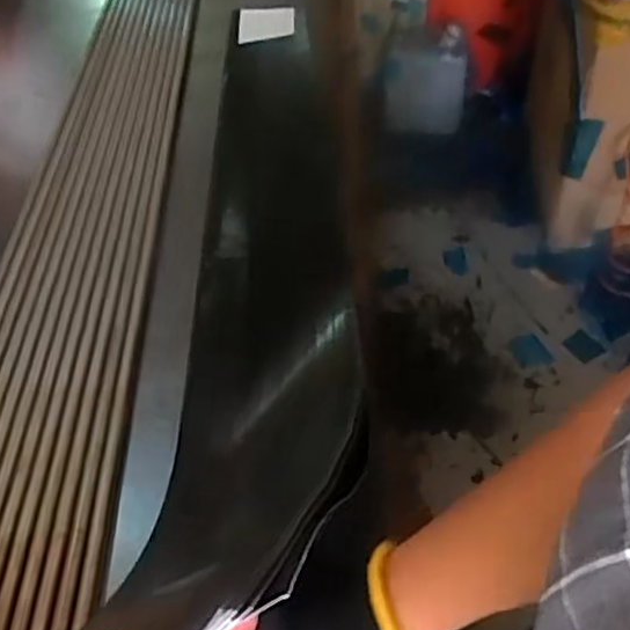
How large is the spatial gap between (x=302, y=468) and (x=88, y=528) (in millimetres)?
177

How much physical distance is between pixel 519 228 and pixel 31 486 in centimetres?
140.5

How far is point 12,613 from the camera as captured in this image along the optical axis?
0.469m

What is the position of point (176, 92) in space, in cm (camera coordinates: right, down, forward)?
(-14.7, -23.3, 81.3)

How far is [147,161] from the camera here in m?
0.740

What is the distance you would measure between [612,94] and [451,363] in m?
0.576

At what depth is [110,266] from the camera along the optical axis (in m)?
0.655

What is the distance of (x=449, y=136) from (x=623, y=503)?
69.05 inches

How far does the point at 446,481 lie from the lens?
136.2cm

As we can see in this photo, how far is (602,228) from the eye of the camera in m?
1.626

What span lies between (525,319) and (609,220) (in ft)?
0.844

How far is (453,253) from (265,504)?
4.542ft

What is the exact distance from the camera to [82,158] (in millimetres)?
721

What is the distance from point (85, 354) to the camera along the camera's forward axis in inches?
23.37

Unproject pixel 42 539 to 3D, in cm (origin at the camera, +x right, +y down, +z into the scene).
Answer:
(-18.3, 15.0, 50.1)

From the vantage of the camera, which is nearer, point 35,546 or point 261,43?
point 35,546

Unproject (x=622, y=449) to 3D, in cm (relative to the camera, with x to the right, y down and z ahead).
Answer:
(9.6, 4.3, 24.6)

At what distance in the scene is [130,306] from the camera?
2.103ft

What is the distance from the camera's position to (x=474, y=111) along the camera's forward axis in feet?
6.305
